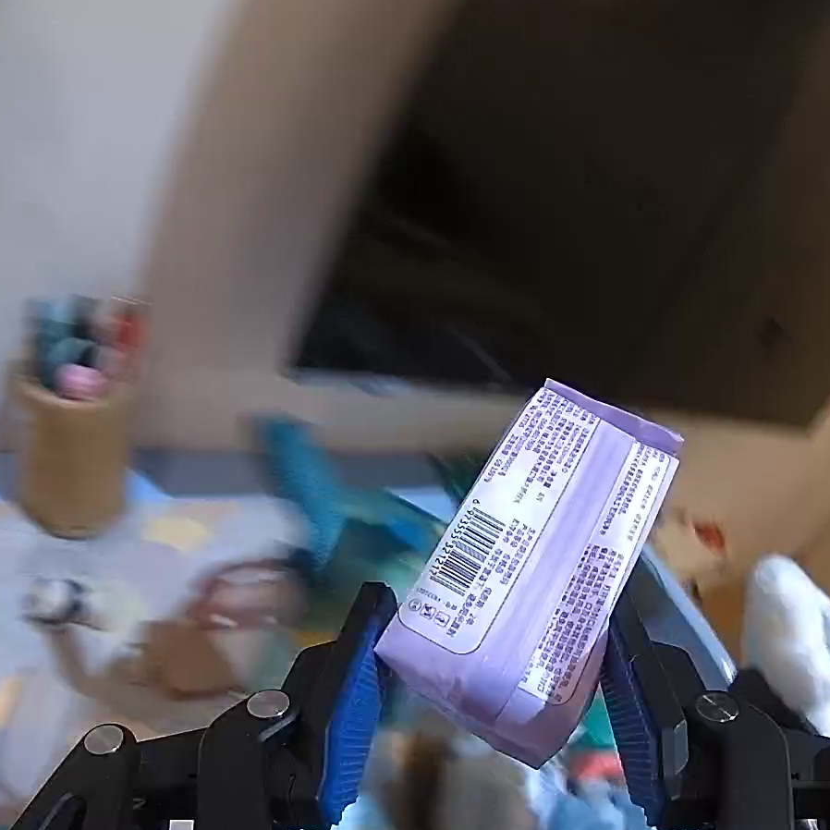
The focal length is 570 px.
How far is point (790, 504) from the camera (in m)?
1.669
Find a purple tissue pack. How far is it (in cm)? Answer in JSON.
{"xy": [497, 632], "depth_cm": 10.8}
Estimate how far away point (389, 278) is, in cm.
31.1
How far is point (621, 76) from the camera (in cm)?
27.8
